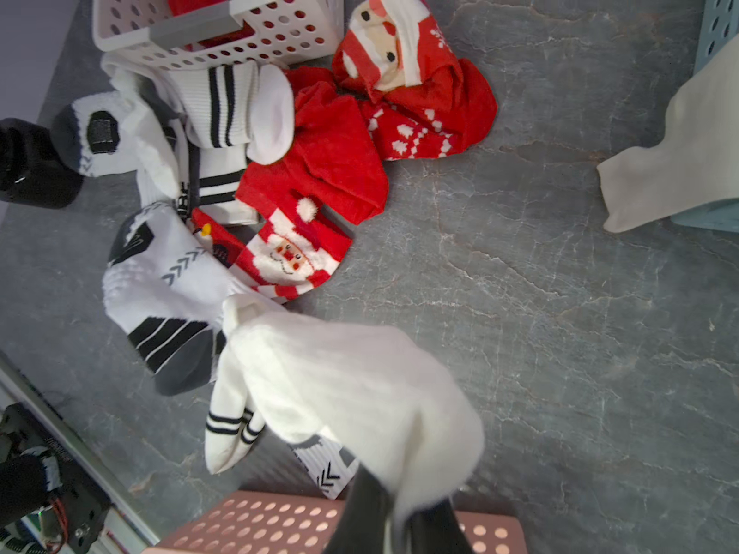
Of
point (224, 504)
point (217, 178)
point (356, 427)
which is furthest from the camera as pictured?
point (217, 178)

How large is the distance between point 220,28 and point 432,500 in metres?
0.317

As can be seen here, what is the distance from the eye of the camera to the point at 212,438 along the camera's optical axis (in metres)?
0.298

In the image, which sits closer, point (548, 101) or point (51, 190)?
point (548, 101)

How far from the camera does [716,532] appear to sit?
195mm

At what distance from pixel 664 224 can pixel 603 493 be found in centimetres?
18.7

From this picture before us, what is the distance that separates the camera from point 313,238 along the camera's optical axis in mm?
290

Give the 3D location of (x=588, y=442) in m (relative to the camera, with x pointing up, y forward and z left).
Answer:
(-0.114, 0.220, -0.162)

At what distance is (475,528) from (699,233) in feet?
0.833

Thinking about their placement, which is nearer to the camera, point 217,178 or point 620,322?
point 620,322

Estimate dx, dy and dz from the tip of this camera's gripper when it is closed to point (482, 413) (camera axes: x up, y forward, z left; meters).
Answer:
(-0.054, 0.150, -0.084)

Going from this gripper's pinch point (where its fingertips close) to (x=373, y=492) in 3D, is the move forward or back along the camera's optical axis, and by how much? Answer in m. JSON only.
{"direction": "back", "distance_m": 0.027}

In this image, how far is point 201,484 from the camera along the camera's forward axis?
1.129 ft

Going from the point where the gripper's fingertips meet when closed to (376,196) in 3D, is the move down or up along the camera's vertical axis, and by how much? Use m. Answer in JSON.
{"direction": "up", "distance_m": 0.111}

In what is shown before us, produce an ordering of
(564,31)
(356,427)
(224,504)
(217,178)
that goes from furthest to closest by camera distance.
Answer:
1. (217,178)
2. (224,504)
3. (564,31)
4. (356,427)

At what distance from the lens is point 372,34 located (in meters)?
0.240

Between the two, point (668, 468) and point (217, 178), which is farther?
point (217, 178)

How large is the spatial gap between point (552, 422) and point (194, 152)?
16.23 inches

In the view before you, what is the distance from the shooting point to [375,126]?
0.842 feet

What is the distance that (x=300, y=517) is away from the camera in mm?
265

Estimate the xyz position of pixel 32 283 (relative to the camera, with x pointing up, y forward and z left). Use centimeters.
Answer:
(-0.7, 44.6, 44.2)

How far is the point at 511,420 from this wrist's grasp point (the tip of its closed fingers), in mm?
185

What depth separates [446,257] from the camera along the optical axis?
10.09 inches

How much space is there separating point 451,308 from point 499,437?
0.101 m

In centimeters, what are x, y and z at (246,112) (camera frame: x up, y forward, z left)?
(14.3, 29.4, 11.2)

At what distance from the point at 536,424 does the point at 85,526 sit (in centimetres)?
50.0

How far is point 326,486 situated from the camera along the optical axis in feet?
0.955
